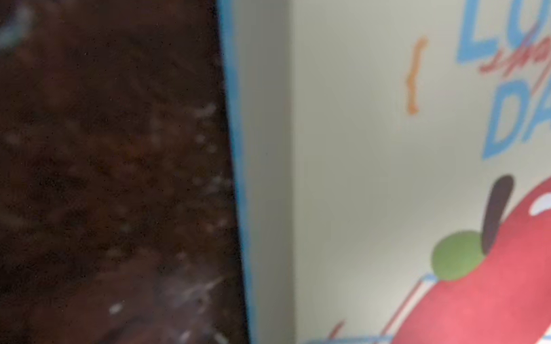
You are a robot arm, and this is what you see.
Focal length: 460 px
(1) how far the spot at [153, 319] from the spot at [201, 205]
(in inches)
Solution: 0.7 in
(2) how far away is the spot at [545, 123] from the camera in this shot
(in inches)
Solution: 2.7 in
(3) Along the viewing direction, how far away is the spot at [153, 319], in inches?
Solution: 2.7 in
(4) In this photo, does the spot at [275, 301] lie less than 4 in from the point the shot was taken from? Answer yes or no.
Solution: yes
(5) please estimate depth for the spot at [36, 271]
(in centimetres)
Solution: 5.6 cm
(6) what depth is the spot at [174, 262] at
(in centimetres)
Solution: 6.5 cm
